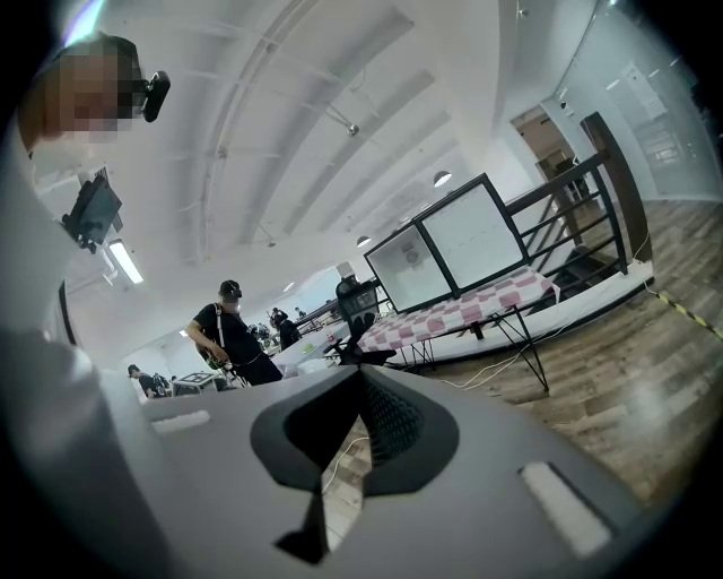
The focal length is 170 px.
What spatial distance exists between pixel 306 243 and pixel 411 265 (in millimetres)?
4833

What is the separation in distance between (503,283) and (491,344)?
2.872 feet

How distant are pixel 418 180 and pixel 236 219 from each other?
201.31 inches

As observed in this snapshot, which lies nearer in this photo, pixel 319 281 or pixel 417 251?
pixel 417 251

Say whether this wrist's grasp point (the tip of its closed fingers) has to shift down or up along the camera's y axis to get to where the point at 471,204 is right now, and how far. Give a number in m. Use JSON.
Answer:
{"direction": "up", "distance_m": 0.445}

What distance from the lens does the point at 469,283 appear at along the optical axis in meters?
0.812

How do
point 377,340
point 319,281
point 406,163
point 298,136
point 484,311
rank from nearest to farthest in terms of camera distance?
point 484,311 → point 377,340 → point 298,136 → point 406,163 → point 319,281

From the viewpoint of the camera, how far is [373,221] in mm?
5904

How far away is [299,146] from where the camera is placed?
2364 mm

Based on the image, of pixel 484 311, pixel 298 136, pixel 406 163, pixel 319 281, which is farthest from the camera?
pixel 319 281

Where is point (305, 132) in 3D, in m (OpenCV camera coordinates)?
(-0.956, -2.565, 2.211)

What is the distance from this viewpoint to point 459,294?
85.9 centimetres

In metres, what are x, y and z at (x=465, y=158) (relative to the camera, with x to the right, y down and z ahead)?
(2.870, -3.536, 3.668)

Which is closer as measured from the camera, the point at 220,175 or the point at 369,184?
the point at 220,175

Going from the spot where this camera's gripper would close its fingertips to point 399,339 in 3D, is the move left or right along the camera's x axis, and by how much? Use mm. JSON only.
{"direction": "right", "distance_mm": 223}

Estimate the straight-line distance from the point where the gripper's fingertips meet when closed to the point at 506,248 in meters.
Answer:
0.918

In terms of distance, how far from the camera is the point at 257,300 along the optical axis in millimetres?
4428

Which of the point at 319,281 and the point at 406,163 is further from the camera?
the point at 319,281

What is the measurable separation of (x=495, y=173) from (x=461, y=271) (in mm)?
4932

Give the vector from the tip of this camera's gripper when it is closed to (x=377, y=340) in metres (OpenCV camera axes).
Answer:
(0.104, 0.300, 0.960)

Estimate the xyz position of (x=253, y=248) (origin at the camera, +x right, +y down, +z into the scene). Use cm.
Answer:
(-313.0, -108.5, 436.0)

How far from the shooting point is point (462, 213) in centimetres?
72.9

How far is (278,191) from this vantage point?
10.889 feet

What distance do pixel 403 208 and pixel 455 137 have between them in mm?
2632

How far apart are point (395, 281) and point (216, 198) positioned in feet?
11.264

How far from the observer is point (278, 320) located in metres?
3.405

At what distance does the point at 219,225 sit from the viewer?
3085mm
